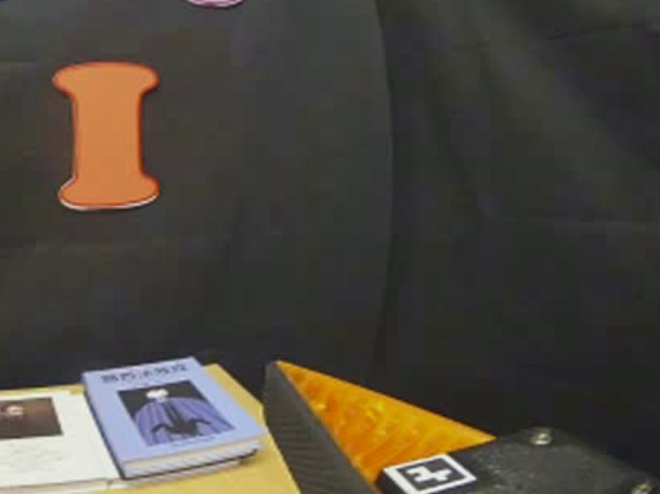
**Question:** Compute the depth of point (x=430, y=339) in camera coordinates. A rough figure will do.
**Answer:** 111 centimeters

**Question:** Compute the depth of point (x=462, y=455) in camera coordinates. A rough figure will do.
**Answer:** 10 centimeters

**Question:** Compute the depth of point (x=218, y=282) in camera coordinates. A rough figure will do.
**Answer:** 95 centimeters

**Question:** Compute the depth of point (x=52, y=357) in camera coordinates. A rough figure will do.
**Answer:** 81 centimeters

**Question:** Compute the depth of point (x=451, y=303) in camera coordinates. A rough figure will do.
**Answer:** 107 centimeters

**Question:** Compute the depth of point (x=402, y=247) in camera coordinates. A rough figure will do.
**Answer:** 114 centimeters

